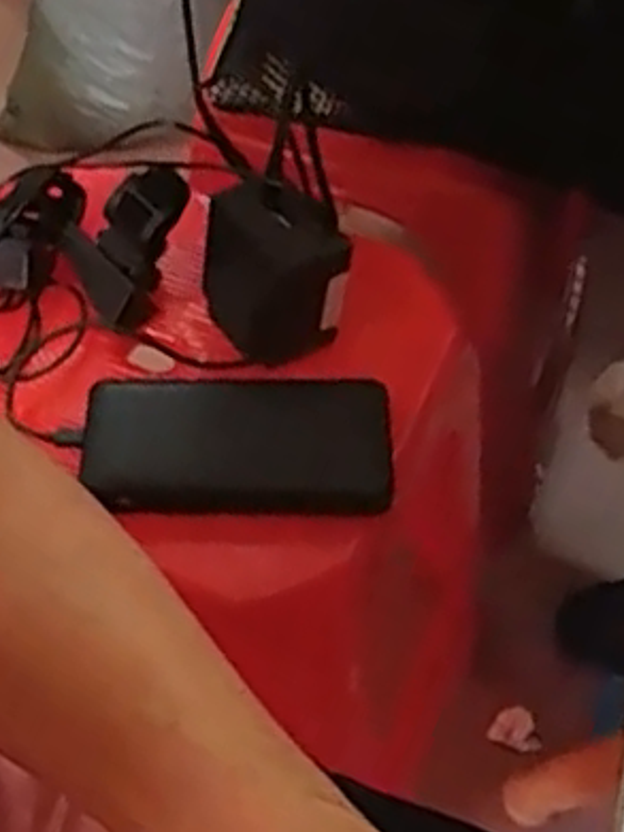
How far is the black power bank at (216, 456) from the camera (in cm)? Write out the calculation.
Opposite edges: (80, 448), (391, 448)
True span: about 16.1 cm
Apparent span = 391 - 80 = 311 px
Focal length: about 1250 px
Distance = focal length * true span / apparent span = 1250 * 16.1 / 311 = 64.7 cm
